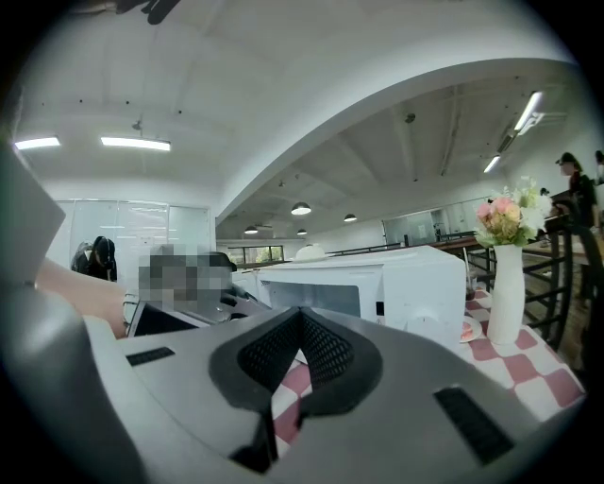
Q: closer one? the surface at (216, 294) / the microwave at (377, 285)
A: That would be the surface at (216, 294).
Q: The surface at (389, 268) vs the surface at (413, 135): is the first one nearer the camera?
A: yes
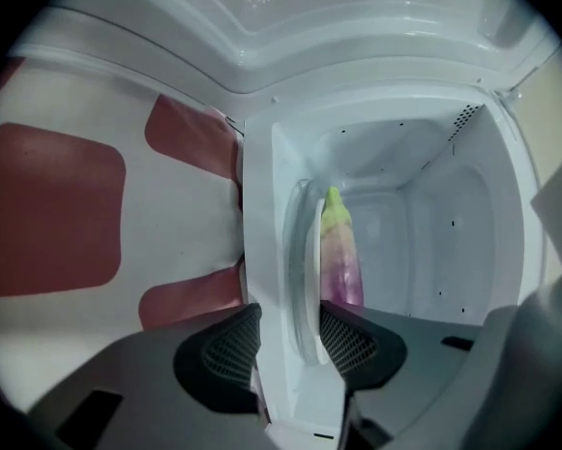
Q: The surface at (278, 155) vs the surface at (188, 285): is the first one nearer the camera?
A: no
